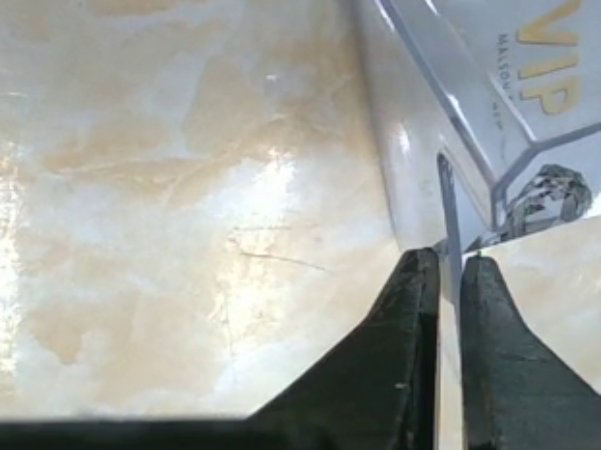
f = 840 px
Operator: What is the depth value of the white VIP card at (543, 35)? A rough figure will do. Use a full sentence.
Robot: The distance between the lens and the white VIP card at (543, 35) is 155 millimeters.
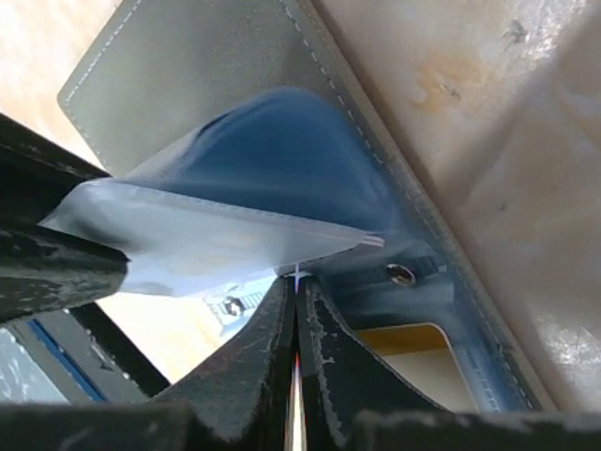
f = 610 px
Operator: What is the depth value of the spot at (289, 124)? A rough figure will do. Use a full sentence.
Robot: The distance between the lens and the spot at (289, 124) is 116 millimeters.
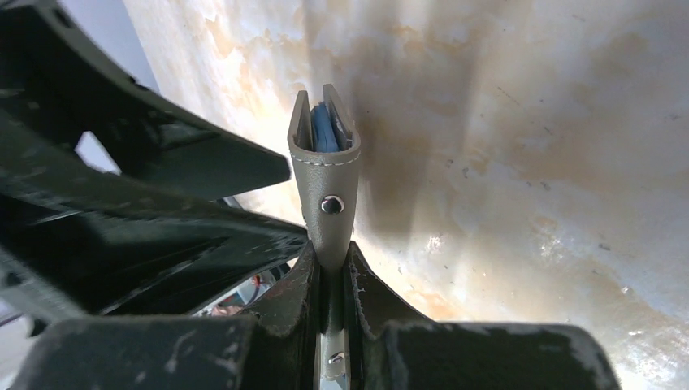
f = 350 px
Operator: What is the depth value of the card holder at (325, 175)? A rough figure will do. Use a full sentence.
Robot: The distance between the lens and the card holder at (325, 175) is 98 millimeters.
